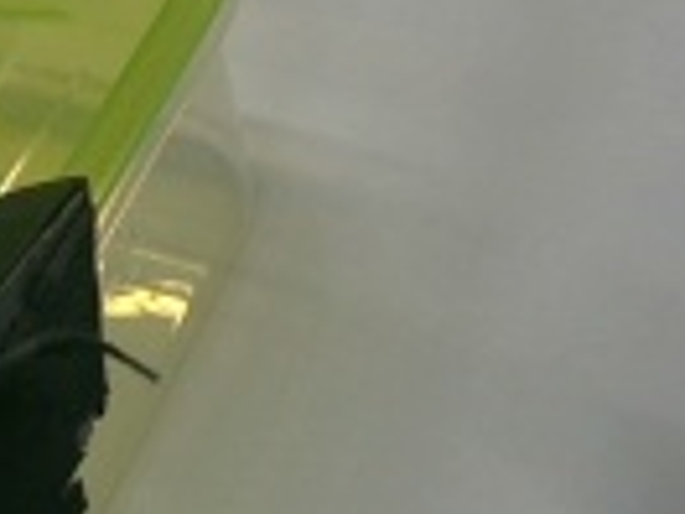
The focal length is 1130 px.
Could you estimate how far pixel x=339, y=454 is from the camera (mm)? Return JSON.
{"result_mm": 150}

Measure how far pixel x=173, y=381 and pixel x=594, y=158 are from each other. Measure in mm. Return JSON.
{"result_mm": 67}

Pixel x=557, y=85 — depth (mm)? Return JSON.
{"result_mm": 167}

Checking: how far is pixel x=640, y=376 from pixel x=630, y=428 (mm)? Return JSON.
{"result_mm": 7}

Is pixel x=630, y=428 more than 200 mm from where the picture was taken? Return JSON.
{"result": false}

